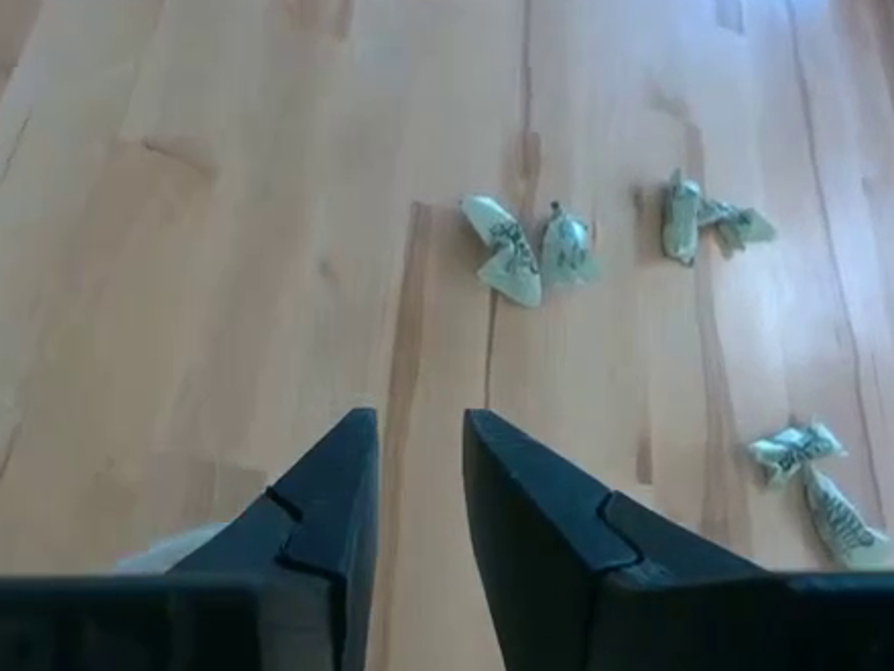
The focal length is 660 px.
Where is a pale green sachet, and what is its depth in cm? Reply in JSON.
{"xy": [508, 273], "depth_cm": 30.4}
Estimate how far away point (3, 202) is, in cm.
25.0
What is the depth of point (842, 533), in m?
0.315
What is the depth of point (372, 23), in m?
0.339
